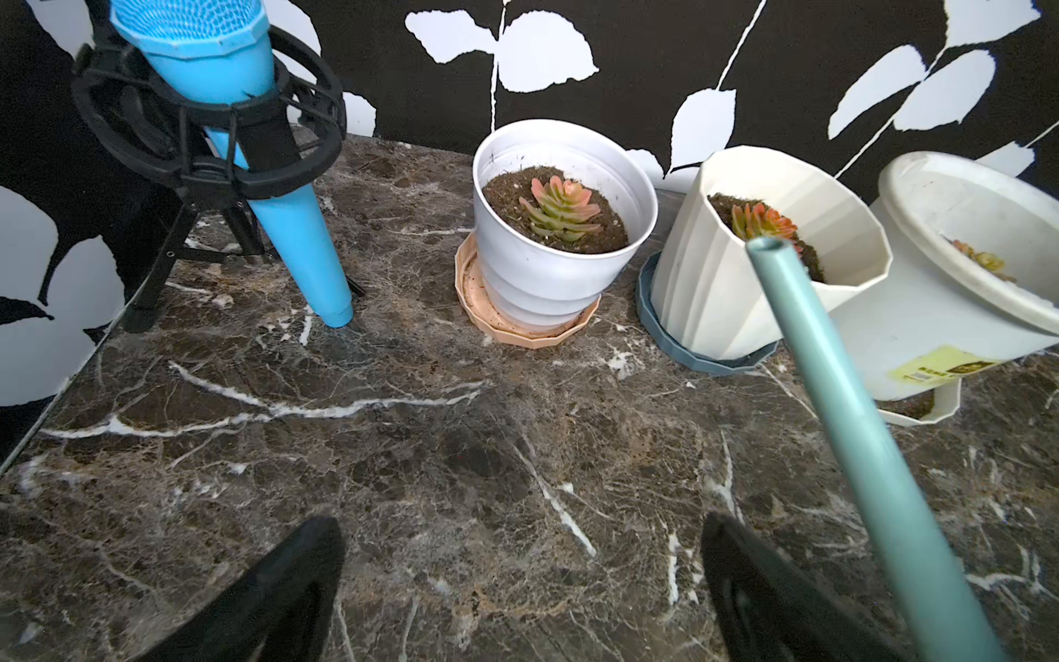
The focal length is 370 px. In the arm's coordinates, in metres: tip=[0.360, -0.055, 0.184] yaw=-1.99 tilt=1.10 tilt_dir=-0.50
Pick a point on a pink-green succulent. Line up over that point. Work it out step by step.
Pink-green succulent: pixel (564, 210)
Going straight down, the gripper lands at: (481, 577)
Gap right in the picture ≈ 0.043 m
Gap up in the picture ≈ 0.205 m
Picture right, in the arm's axes = (cos(yaw), sin(yaw)) = (cos(-1.99), sin(-1.99)) = (-0.407, -0.913)
Picture up, in the arm's axes = (-sin(yaw), cos(yaw)) = (0.913, -0.407)
Move = gap right * picture right + gap up * picture up = 0.043 * (-0.407, -0.913) + 0.205 * (0.913, -0.407) = (0.170, -0.123) m
Target = tip + move = (0.360, -0.055) + (0.170, -0.123) = (0.530, -0.178) m
Length of the move = sqrt(0.170^2 + (-0.123)^2) = 0.210 m
Lined up to begin with (within 0.02 m)? 0.210 >= 0.02, so no
